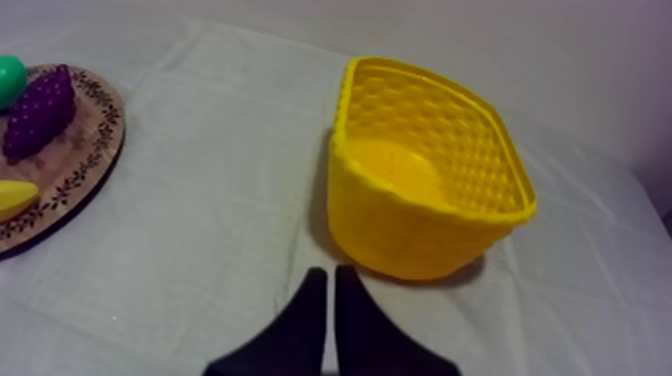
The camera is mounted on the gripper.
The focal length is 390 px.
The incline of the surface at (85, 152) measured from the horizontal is 9°.
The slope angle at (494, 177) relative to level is 77°.
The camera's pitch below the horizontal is 43°.
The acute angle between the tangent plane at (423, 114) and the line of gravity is 5°.
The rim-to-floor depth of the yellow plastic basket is 4 inches.
